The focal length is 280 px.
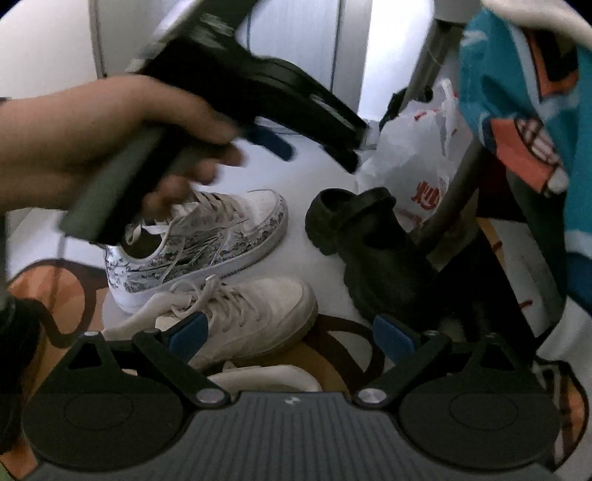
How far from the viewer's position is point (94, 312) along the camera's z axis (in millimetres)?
305

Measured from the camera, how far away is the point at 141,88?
0.10m

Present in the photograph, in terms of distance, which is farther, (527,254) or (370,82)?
(370,82)

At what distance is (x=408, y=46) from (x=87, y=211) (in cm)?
67.4

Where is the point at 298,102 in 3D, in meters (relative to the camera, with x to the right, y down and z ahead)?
(0.000, -0.082, 0.137)

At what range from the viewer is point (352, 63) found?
0.52 meters

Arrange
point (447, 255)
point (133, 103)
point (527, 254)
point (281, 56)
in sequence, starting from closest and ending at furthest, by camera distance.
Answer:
1. point (133, 103)
2. point (527, 254)
3. point (447, 255)
4. point (281, 56)

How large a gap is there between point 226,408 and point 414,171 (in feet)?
1.34

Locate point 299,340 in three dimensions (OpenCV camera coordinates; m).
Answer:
(0.002, 0.102, 0.305)

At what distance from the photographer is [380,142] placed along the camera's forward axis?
44.4 centimetres

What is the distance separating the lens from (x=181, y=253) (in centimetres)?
29.8

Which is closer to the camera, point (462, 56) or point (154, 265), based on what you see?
point (462, 56)

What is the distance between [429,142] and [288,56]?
42.3cm

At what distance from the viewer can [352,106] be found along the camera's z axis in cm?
60.4

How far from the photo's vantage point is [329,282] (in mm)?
375

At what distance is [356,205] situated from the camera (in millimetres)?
324

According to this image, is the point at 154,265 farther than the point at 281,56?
No

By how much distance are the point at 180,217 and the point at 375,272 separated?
0.781ft

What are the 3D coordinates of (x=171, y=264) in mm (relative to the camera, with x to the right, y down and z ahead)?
(-145, 15, 293)

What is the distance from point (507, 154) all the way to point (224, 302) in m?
0.25

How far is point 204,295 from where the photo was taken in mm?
240

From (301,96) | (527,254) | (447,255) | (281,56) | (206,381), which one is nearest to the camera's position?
(206,381)

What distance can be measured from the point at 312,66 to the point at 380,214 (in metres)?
0.46
